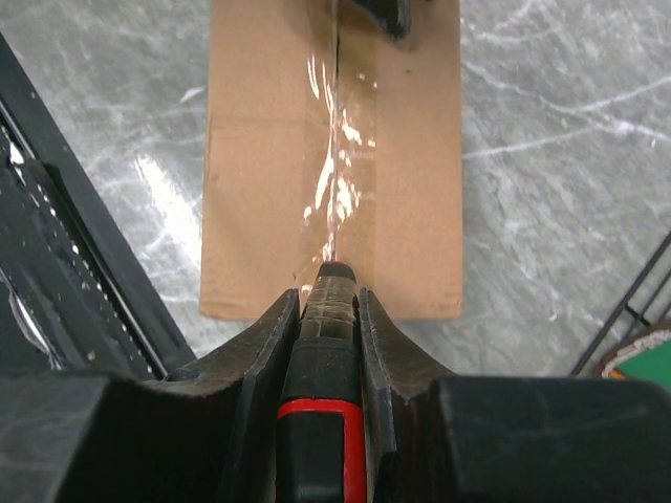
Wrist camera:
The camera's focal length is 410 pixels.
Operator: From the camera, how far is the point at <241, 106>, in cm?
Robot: 25.9
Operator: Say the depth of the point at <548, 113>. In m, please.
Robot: 0.373
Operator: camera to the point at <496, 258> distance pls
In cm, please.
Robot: 36.3
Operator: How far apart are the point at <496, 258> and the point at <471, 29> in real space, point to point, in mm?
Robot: 211
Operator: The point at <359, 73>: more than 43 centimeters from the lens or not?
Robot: no
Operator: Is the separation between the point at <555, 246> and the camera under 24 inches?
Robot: yes
